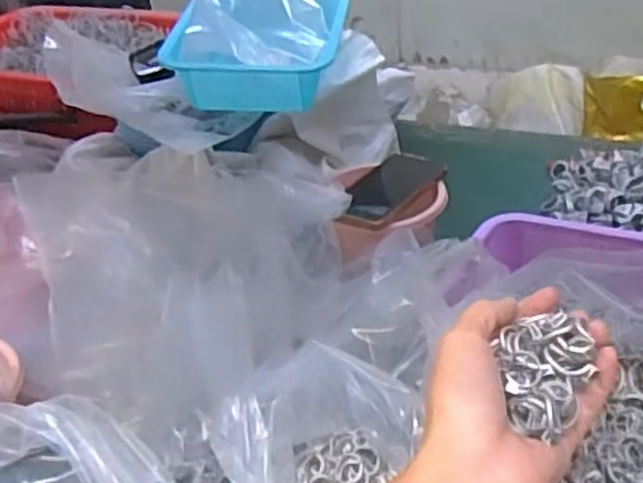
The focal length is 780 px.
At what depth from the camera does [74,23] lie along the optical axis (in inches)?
47.65

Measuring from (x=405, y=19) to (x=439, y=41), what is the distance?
0.111 m

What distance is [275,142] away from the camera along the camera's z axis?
0.934 metres

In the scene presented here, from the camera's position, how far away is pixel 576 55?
194.2 cm

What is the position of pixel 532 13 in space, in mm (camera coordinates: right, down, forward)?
(538, -583, 1945)

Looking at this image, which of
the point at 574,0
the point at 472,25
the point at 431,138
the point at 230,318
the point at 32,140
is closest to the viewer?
the point at 230,318

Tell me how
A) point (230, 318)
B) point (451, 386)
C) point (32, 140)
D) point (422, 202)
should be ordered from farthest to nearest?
point (32, 140)
point (422, 202)
point (230, 318)
point (451, 386)

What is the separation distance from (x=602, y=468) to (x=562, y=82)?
1542 millimetres

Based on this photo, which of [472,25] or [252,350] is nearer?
[252,350]

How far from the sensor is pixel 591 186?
937 millimetres

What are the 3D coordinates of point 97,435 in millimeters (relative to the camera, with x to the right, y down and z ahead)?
(-131, 113, 474)

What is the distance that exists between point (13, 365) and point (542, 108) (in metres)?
1.500

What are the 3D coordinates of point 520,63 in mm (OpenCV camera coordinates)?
(532, -476, 2043)

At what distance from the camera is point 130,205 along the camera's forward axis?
848 mm

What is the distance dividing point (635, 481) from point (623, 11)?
161.9cm

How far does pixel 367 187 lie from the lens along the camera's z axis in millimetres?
1001

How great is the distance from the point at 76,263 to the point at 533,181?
57.3 cm

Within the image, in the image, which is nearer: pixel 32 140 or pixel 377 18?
pixel 32 140

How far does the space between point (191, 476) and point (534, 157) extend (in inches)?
25.81

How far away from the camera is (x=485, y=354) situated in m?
0.346

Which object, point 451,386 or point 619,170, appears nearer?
point 451,386

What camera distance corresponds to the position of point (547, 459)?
1.103 ft

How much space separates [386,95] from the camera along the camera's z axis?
1054 millimetres
